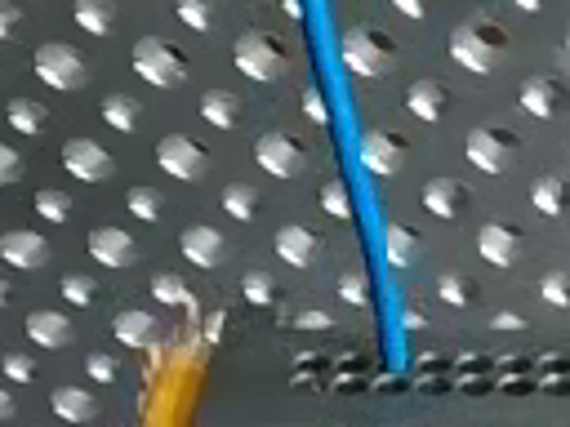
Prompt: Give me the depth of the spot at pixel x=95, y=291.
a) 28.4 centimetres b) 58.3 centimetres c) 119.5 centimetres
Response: a

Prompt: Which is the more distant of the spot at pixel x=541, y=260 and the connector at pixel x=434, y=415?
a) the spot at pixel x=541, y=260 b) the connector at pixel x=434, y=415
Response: a

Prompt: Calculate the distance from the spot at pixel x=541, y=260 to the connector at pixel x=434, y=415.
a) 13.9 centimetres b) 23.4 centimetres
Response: a

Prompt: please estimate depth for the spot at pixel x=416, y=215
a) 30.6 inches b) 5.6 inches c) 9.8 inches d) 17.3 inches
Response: c

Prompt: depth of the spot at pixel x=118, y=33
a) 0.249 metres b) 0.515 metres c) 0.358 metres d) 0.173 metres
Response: a

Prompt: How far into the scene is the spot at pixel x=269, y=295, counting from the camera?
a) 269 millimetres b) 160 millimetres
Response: a

